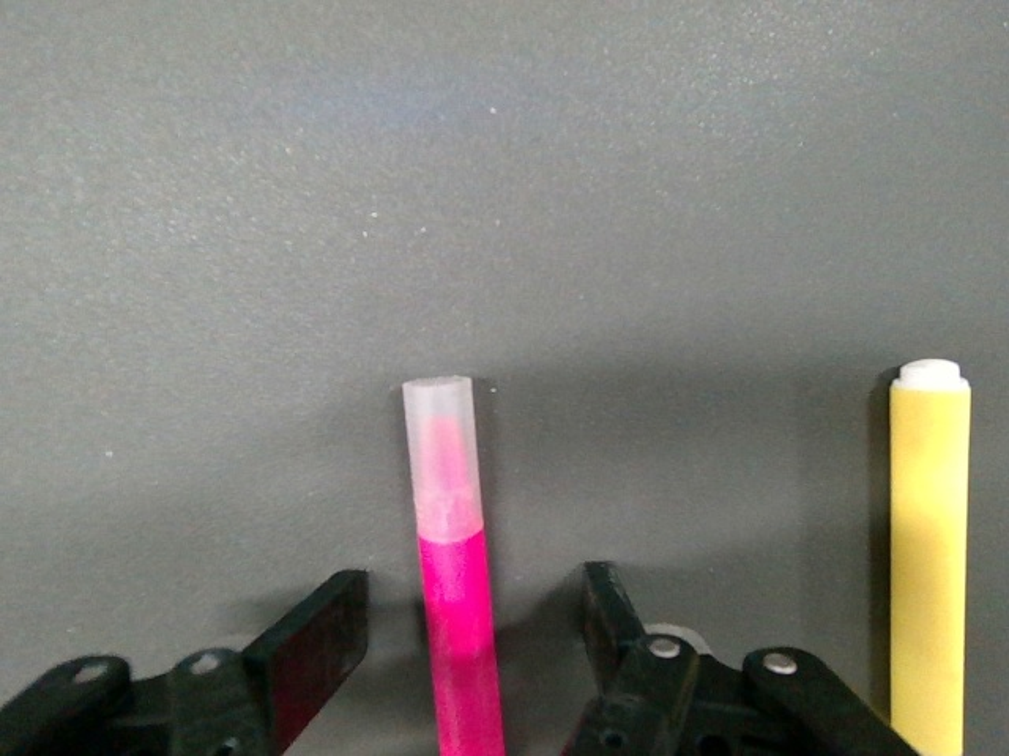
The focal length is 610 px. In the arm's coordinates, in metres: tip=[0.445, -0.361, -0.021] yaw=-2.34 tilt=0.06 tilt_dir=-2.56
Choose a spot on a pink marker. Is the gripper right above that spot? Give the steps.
Pink marker: pixel (454, 585)
Spot straight below the gripper: (471, 615)
Error right in the picture ~ -0.004 m
Error up in the picture ~ 0.020 m
Picture right, in the arm's axes = (cos(yaw), sin(yaw)) = (cos(-2.34), sin(-2.34)) = (-0.696, -0.718)
Picture up, in the arm's axes = (-sin(yaw), cos(yaw)) = (0.718, -0.696)
Move = error right * picture right + error up * picture up = -0.004 * (-0.696, -0.718) + 0.020 * (0.718, -0.696) = (0.017, -0.011) m
New position = tip + move = (0.445, -0.361) + (0.017, -0.011) = (0.462, -0.372) m
Distance to move = sqrt(0.017**2 + (-0.011)**2) = 0.02025 m
Lined up (within 0.02 m)? 0.02025 >= 0.02, so no
